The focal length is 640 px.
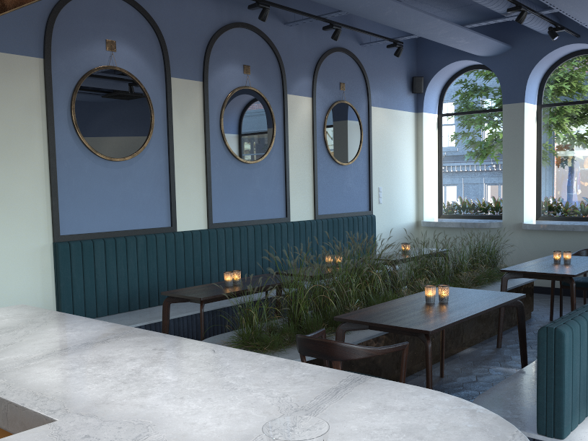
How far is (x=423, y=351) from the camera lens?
17.6 ft

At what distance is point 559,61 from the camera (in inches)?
354

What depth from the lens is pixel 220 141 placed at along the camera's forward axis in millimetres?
6916

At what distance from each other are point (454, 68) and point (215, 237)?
516cm

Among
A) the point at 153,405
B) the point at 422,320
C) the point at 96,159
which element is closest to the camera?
the point at 153,405

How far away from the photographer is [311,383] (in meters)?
1.59

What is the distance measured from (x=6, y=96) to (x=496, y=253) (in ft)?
17.0

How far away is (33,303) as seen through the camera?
5.39 meters

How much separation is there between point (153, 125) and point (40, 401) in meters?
4.95

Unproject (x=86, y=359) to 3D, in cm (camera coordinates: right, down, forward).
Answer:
(-61, 41, 189)

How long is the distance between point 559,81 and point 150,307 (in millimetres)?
6532

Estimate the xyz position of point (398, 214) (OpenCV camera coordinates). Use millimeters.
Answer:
(1590, -87, 9667)

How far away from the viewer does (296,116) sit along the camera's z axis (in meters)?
7.84

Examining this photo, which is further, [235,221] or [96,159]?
[235,221]

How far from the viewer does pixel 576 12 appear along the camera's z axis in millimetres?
6883

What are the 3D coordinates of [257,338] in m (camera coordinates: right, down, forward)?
(-0.26, 0.83, 4.47)

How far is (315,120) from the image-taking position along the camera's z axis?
8.09 m

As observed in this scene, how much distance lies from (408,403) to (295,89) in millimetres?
6709

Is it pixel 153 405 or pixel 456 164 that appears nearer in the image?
pixel 153 405

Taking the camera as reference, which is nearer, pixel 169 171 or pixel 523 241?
pixel 169 171

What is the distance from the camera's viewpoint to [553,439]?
278 centimetres

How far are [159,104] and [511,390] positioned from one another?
170 inches

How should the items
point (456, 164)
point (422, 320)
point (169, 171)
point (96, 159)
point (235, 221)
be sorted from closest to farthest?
point (422, 320) < point (96, 159) < point (169, 171) < point (235, 221) < point (456, 164)
